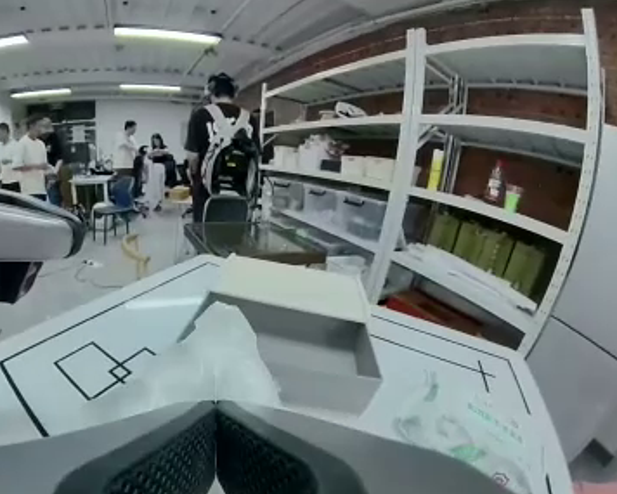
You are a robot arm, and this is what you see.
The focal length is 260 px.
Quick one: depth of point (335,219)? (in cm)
226.3 cm.

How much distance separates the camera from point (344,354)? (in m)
0.410 m.

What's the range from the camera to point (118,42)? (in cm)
272.1 cm.

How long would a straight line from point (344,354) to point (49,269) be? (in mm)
2795 mm.

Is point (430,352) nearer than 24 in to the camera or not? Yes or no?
Yes.

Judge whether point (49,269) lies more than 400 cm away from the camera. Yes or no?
No.

